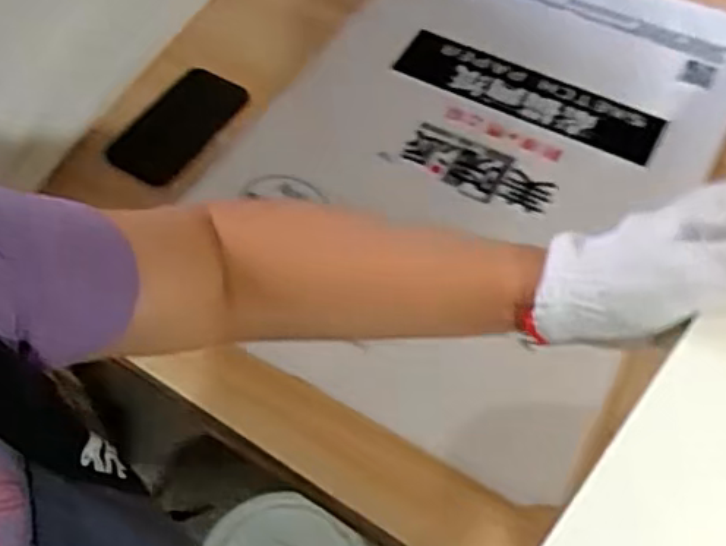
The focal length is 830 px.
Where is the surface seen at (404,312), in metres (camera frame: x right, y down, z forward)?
(0.021, 0.020, 0.428)

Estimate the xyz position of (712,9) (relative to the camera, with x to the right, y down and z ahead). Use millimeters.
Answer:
(391, -295, 952)

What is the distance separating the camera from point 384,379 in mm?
690

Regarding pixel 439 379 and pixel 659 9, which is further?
pixel 659 9

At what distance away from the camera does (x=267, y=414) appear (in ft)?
2.189

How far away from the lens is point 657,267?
0.356 meters

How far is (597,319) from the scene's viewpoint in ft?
1.233

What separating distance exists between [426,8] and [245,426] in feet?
1.720

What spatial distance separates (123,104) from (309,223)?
1.440ft

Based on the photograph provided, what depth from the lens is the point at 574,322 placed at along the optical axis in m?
0.385

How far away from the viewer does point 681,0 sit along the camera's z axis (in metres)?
0.960

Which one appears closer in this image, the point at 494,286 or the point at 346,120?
the point at 494,286

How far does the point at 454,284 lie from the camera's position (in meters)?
0.408

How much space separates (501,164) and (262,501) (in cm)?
63.7

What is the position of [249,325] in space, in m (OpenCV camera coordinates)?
(-0.063, 0.029, 0.460)

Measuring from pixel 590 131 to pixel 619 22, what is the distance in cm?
16.8

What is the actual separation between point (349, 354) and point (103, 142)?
0.319 meters

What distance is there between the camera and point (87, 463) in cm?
33.0

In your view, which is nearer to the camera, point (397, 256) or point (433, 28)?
point (397, 256)

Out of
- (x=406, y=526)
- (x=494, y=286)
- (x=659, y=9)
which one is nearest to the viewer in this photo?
(x=494, y=286)

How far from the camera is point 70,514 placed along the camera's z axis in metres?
0.305

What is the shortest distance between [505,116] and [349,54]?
0.588ft

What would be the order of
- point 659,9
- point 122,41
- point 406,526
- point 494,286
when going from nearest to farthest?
point 494,286 → point 406,526 → point 122,41 → point 659,9
